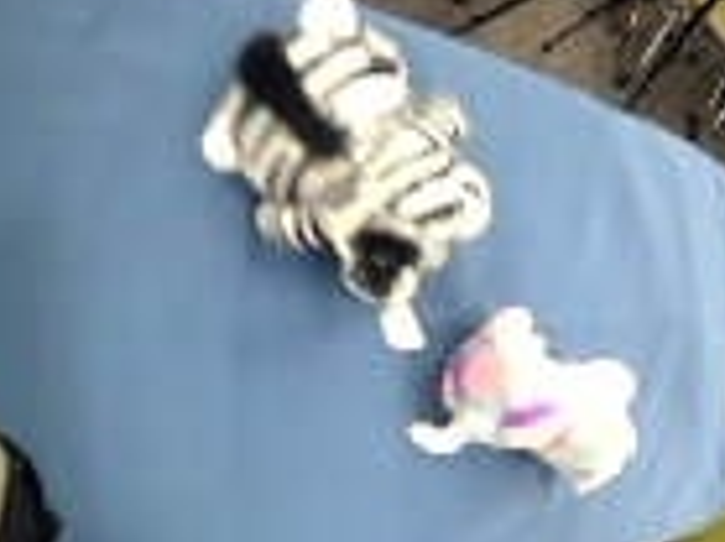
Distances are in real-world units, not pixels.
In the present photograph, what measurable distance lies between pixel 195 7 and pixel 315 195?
0.184 meters

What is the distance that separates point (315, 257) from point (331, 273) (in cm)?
1.3

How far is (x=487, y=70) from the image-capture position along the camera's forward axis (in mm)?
291

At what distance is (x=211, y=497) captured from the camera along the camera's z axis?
0.689ft

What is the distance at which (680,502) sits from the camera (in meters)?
0.312

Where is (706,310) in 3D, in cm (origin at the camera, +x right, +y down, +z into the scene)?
(39.3, 4.6, 34.1)

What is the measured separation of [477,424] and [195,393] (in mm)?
164

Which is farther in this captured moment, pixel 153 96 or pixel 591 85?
pixel 591 85

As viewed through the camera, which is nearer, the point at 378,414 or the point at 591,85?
the point at 378,414

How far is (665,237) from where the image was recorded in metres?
0.329

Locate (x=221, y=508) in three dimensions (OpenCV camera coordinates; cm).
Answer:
(-9.0, 13.7, 21.1)

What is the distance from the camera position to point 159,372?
0.212 metres

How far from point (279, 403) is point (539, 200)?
0.796ft

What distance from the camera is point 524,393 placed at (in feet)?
0.651

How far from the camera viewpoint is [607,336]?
0.984 feet

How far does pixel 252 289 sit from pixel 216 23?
0.584 ft

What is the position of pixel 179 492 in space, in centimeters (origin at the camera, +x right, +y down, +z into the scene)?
(-11.2, 12.4, 20.5)

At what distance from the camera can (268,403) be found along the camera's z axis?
22.8 cm

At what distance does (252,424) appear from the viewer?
8.83 inches

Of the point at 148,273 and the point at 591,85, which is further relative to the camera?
the point at 591,85

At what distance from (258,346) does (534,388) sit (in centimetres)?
16.0
